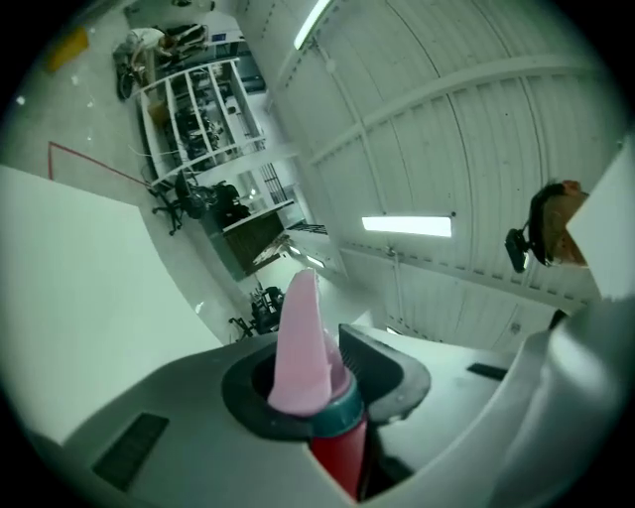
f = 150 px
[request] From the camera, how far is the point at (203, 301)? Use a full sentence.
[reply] The point at (203, 301) has a depth from the camera of 1.65 m.
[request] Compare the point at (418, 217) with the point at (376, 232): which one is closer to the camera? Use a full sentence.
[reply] Checking the point at (418, 217) against the point at (376, 232), the one with less depth is the point at (418, 217).
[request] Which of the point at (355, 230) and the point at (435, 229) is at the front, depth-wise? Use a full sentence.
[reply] Comparing how far the point at (355, 230) and the point at (435, 229) are from the camera, the nearer is the point at (435, 229).
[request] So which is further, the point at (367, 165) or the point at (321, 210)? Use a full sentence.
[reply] Of the point at (367, 165) and the point at (321, 210), the more remote from the camera is the point at (321, 210).
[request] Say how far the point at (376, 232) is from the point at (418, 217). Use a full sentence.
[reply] Taking depth into account, the point at (376, 232) and the point at (418, 217) are 1.22 m apart.
